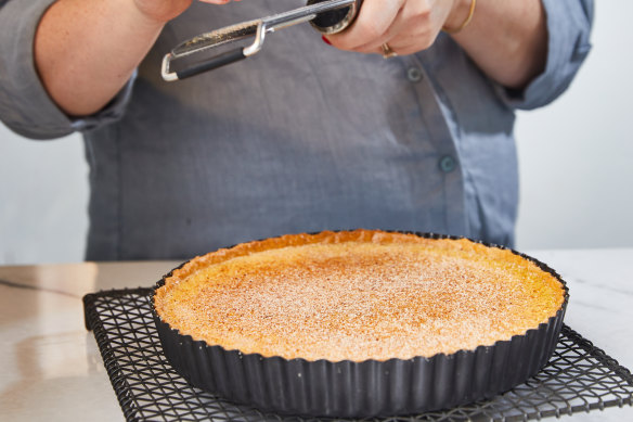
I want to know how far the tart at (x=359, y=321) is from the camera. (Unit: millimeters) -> Approximately 639 mm
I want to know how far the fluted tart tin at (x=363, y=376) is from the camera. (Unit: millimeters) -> Approximately 572 mm
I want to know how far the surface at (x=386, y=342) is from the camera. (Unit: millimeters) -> Approximately 605 mm
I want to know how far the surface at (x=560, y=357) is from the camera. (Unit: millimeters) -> Approximately 661 mm
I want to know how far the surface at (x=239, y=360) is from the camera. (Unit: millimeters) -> Approximately 592 mm
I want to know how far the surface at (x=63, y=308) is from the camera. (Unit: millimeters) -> Approximately 818 mm
